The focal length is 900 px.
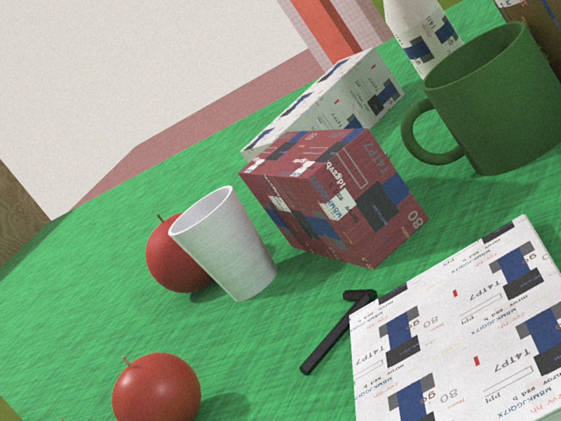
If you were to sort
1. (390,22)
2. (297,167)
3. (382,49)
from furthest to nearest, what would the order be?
1. (382,49)
2. (390,22)
3. (297,167)

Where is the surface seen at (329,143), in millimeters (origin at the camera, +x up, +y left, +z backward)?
(53, -39, -708)

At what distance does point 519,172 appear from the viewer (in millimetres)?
678

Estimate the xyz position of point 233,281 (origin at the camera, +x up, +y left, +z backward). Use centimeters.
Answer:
(-6.3, 4.2, -79.5)

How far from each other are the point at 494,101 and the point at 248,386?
27.7 cm

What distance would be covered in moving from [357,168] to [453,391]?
0.25m

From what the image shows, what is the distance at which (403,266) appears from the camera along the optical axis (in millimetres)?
664

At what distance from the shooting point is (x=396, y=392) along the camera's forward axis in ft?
1.65

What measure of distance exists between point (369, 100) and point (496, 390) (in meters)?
0.61

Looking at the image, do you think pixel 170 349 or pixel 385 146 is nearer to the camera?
pixel 170 349

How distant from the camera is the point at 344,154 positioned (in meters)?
0.68

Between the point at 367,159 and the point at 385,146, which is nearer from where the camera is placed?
the point at 367,159

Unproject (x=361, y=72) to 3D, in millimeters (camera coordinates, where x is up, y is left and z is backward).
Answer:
(156, -92, -1017)

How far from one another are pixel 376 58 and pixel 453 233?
0.42 m

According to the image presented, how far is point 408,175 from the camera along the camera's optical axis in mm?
818

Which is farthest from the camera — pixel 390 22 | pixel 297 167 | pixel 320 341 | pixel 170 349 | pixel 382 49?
pixel 382 49

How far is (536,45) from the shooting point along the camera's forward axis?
0.68 m

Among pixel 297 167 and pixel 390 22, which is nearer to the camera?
pixel 297 167

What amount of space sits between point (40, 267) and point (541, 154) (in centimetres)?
106.4

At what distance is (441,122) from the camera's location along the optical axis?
0.89 meters

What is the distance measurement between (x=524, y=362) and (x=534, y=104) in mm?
272

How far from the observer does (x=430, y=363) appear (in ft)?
1.66

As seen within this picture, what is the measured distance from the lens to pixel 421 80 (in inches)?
41.64
